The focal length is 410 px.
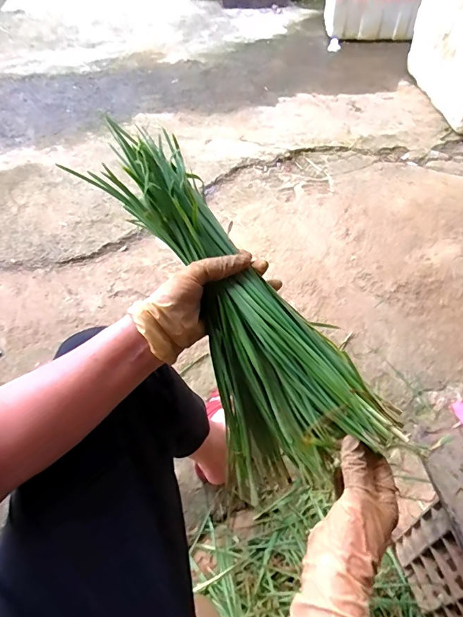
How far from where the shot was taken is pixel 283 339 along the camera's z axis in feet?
1.243

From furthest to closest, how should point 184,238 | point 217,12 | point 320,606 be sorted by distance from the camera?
point 217,12 → point 184,238 → point 320,606

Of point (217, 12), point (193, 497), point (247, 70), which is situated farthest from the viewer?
point (217, 12)

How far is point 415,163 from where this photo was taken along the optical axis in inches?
50.79

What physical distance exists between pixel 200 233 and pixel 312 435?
0.703ft

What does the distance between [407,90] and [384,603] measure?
1732 mm

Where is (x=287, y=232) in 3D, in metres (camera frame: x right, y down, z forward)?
(0.150, -0.205, 1.114)

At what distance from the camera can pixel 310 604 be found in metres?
0.302

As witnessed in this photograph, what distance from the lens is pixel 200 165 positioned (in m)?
1.297

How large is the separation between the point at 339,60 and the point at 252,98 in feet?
1.843

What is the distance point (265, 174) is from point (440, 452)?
992mm

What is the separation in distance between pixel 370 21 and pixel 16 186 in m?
1.825

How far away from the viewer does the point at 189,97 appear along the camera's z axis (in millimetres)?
1718

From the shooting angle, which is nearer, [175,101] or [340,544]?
[340,544]

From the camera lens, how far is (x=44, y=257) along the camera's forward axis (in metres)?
1.076

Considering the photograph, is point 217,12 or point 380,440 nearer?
point 380,440

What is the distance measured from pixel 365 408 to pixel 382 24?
228.5cm

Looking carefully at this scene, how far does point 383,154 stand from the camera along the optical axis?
133.1 centimetres

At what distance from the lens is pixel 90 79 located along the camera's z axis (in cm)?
185.2

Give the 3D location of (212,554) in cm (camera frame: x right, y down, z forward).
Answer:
(-3.3, 42.0, 70.0)

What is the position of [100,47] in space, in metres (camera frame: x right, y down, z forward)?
(-0.672, -1.342, 2.136)

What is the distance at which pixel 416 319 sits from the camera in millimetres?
923

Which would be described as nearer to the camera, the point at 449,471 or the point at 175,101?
the point at 449,471
